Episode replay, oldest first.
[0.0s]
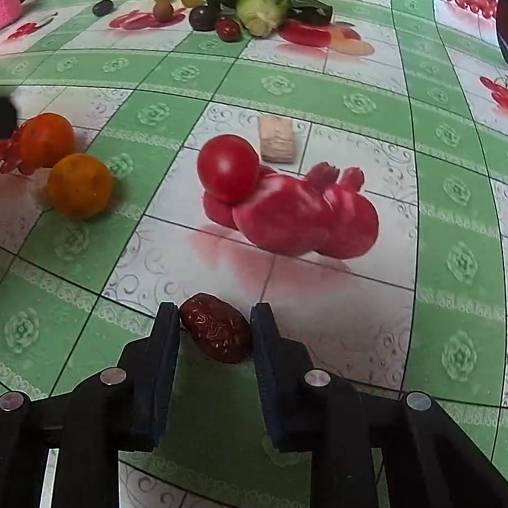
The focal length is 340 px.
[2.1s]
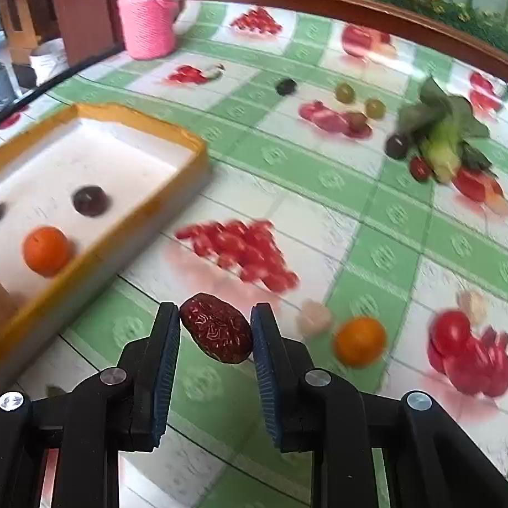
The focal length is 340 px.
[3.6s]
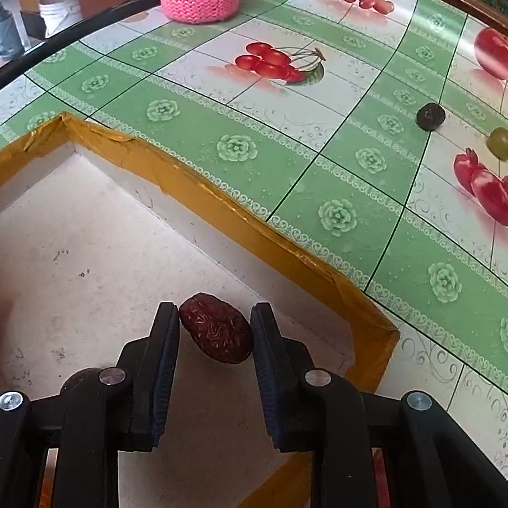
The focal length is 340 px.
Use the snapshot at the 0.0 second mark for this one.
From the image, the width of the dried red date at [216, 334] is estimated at 2.0 cm.
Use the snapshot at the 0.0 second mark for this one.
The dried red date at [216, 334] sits 11.3 cm from the camera.
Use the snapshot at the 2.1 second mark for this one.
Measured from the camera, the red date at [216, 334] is 11.3 cm away.
